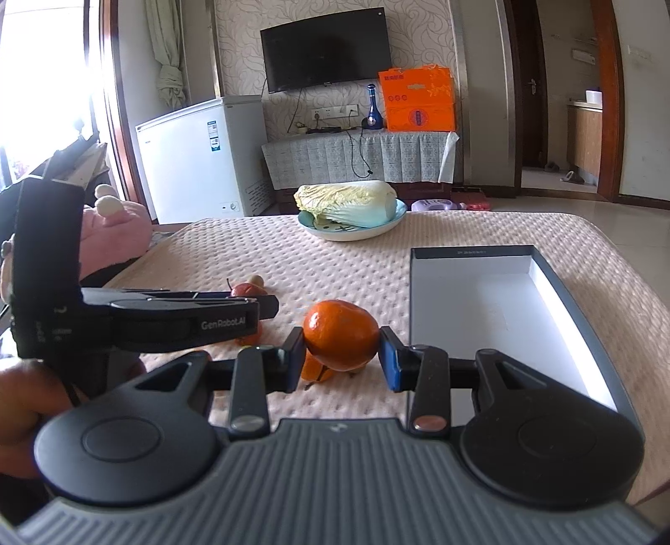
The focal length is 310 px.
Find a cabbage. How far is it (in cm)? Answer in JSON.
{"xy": [352, 203], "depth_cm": 53.2}
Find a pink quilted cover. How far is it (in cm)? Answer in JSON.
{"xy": [305, 269], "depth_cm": 46.3}
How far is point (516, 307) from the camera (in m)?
0.314
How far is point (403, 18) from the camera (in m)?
1.642
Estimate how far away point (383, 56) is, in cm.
175.9
